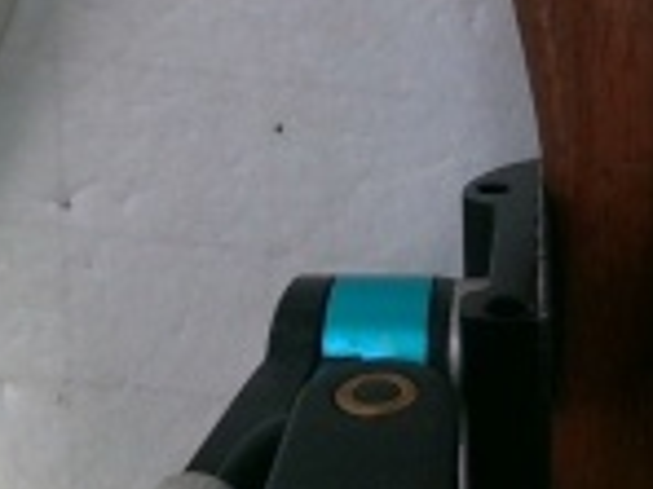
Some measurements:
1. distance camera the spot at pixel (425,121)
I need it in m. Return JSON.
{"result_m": 0.101}
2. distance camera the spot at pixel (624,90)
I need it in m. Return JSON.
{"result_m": 0.074}
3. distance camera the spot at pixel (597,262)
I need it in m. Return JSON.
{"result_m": 0.079}
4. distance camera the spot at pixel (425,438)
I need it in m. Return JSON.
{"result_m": 0.061}
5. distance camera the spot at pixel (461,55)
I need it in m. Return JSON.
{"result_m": 0.098}
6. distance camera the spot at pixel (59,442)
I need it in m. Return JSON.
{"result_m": 0.124}
